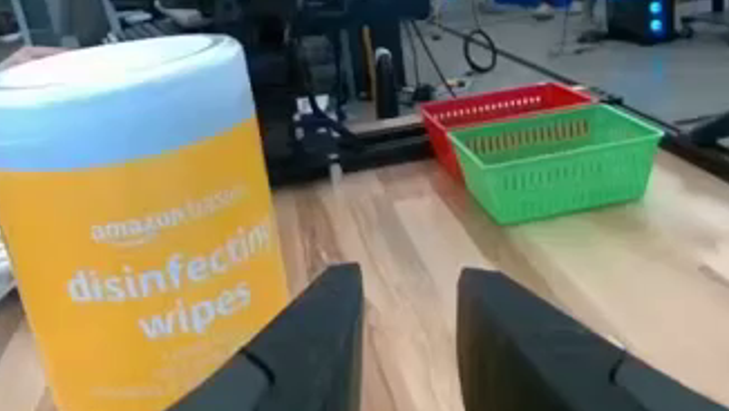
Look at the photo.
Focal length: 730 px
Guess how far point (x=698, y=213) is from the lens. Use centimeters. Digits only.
57.2
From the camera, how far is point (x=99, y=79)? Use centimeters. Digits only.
24.0
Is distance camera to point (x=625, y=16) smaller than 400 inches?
Yes.
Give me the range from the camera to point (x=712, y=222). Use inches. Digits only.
21.8
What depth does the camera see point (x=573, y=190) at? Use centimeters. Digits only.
58.8
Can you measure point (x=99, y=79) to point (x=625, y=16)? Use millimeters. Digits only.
5177
